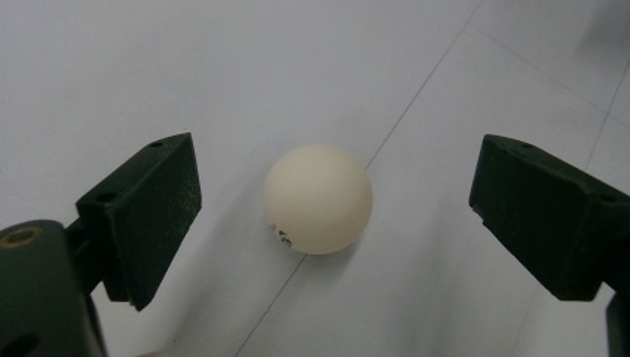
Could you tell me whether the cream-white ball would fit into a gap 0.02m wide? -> no
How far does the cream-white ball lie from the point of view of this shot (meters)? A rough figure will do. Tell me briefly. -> 0.10m from the camera.
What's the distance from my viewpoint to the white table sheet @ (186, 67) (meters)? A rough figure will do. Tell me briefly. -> Looks like 0.15m.
